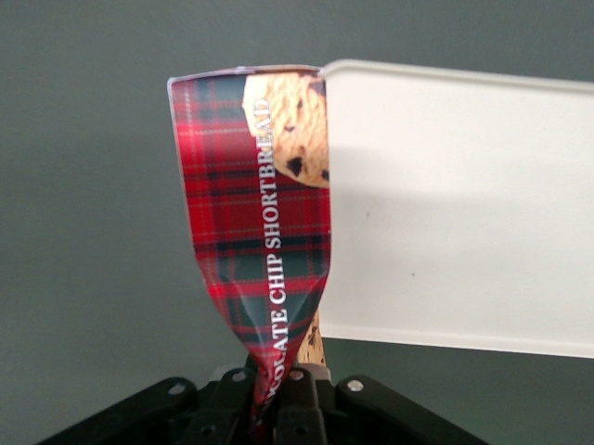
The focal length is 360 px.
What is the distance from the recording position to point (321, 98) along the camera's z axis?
9.5 cm

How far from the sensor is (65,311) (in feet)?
1.301

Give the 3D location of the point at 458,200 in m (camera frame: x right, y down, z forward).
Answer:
(0.151, -0.026, 0.343)

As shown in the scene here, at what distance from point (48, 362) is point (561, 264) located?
1.905ft

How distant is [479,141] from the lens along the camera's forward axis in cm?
32.3

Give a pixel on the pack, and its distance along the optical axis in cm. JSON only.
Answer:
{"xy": [264, 233], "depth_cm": 10.2}

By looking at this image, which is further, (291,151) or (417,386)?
(417,386)

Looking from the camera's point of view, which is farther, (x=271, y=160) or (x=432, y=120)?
(x=432, y=120)

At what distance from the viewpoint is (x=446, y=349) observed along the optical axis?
40.5cm

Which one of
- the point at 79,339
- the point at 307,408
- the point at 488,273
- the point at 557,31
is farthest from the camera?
the point at 79,339

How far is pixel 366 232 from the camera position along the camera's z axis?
35.7 centimetres

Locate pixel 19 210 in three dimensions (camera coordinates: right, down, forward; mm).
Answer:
(-279, -16, 355)

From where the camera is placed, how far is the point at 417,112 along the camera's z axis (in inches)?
12.41

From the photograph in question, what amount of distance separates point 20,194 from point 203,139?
353 millimetres

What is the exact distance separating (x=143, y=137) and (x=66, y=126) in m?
0.071

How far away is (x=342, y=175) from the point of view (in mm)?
337

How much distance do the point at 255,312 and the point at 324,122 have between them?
5.7 centimetres

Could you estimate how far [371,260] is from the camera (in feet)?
1.205
